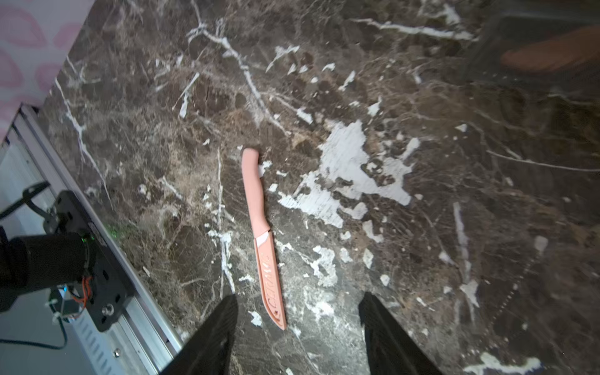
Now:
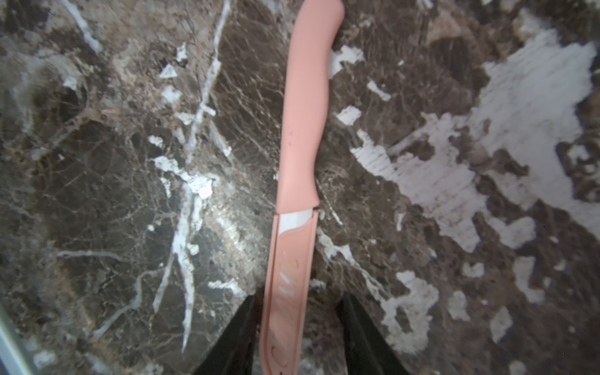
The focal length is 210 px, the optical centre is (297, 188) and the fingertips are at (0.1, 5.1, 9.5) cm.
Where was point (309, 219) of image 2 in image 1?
[267, 236]
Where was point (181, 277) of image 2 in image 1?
[227, 280]
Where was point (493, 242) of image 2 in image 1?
[349, 219]
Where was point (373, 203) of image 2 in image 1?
[293, 220]
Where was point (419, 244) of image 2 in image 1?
[317, 232]
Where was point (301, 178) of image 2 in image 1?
[259, 220]
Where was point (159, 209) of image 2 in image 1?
[214, 253]
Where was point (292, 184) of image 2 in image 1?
[256, 224]
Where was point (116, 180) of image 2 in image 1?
[196, 246]
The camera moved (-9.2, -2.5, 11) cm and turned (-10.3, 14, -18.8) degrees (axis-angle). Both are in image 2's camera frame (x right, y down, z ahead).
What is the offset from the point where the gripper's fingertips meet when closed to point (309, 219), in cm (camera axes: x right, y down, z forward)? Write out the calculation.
Same point in image 1: (267, 236)
Lens distortion: small
Without the rotation = (267, 236) rotated by (10.3, -14, 18.8) degrees = (205, 179)
Shift in x = 205 − 309 = -104 px
Pixels from centre = 205 − 297 = -92 px
Depth = (focal length × move right − pixels from centre × move ahead) / shift = (210 × (-9.2) − (-92) × 11) / (-104) = (-1932 − (-1012)) / (-104) = -920 / (-104) = 8.8 cm
Right of the camera = (x − centre x) × depth / focal length = (309 − 297) × 8.8 / 210 = 0.5 cm
Down from the camera = (y − centre y) × depth / focal length = (219 − 188) × 8.8 / 210 = 1.3 cm
Offset = (right, down, depth) − fingertips = (0.5, 1.3, 8.8) − (0.1, 5.1, 9.5) = (0.4, -3.8, -0.7) cm
Would the fingertips close on that exact spot? no
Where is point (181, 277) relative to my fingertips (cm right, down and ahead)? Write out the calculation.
Same point in image 1: (227, 280)
Lens distortion: small, but non-square pixels can throw off triangulation
Depth by eye ≈ 10.2 cm
Right of the camera ≈ -5.7 cm
Down from the camera ≈ 4.0 cm
Offset = (right, down, depth) − fingertips = (-5.7, 4.0, 10.2) − (0.1, 5.1, 9.5) = (-5.8, -1.1, 0.7) cm
Would the fingertips close on that exact spot? no
